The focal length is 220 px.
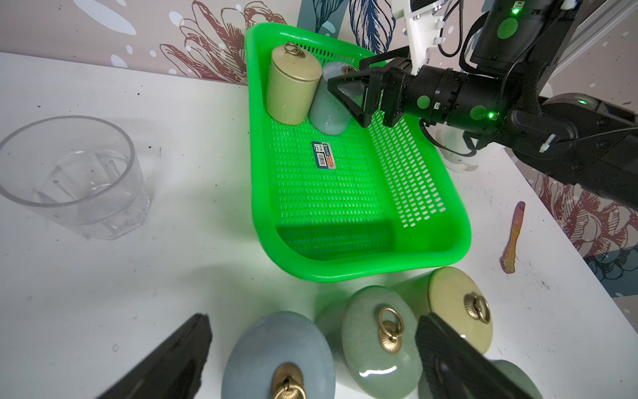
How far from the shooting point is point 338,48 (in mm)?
397

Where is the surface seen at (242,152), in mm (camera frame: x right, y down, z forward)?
(-109, -60, 338)

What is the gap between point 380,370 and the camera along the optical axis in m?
0.172

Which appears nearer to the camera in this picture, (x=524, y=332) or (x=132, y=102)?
(x=132, y=102)

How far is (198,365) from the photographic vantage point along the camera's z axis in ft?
0.281

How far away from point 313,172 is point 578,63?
28.36 inches

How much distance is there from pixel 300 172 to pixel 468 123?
0.224 meters

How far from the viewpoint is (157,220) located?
10.05 inches

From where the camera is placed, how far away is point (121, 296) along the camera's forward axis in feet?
0.702

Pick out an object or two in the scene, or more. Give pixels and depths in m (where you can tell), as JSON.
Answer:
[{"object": "clear glass", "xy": [69, 180]}, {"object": "green basket", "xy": [362, 273], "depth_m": 0.200}]

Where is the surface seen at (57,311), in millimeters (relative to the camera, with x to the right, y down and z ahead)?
(-225, 96, 195)

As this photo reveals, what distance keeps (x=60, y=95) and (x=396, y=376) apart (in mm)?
480

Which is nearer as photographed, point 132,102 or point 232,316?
point 232,316

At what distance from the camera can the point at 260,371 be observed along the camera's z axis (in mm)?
146

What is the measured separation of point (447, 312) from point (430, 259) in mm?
47

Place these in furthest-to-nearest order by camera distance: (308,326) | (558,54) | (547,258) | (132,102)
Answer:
(547,258) → (132,102) → (558,54) → (308,326)

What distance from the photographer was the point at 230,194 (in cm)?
30.0

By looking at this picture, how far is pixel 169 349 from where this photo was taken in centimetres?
7.2
